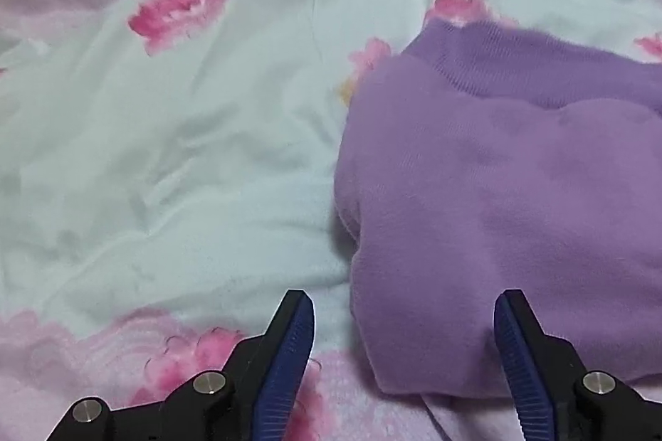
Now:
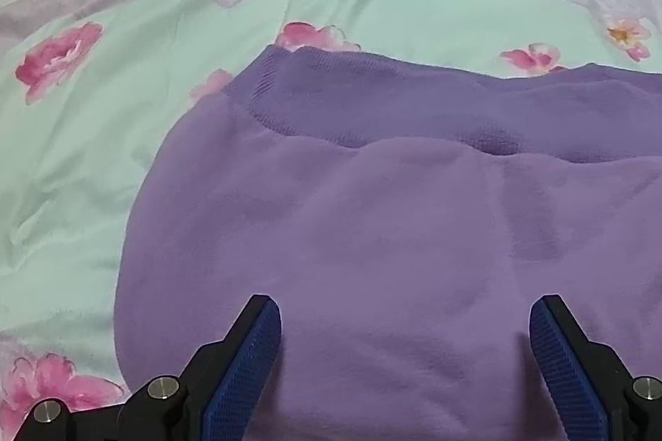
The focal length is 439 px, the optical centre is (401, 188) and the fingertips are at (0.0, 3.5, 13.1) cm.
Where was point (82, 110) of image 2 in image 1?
[226, 63]
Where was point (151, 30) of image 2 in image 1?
out of view
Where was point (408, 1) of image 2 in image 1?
out of view
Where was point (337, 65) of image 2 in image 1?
[510, 37]
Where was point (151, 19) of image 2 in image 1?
out of view
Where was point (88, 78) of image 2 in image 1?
[230, 30]
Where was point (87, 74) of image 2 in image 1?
[228, 26]
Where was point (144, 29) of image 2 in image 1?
out of view
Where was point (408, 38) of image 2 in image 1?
[556, 18]
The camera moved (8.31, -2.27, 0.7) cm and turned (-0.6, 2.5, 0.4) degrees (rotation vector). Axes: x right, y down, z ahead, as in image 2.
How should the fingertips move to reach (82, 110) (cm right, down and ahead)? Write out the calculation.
In image 1: (226, 63)
Lens distortion: too large to triangulate
Depth by eye ≈ 20.4 cm
Right of the camera ≈ -18.7 cm
Down from the camera ≈ -4.6 cm
Offset = (right, down, depth) − fingertips = (-18.7, -4.6, 20.4) − (0.0, 3.5, 13.1) = (-18.7, -8.1, 7.3) cm
Between the fingers? no
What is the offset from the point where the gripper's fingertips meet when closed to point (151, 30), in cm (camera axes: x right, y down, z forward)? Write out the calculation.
In image 1: out of view, so can't triangulate
Depth by eye ≈ 24.6 cm
Right of the camera ≈ -16.8 cm
Down from the camera ≈ -10.7 cm
Offset = (right, down, depth) − fingertips = (-16.8, -10.7, 24.6) − (0.0, 3.5, 13.1) = (-16.8, -14.2, 11.5) cm
Between the fingers? no
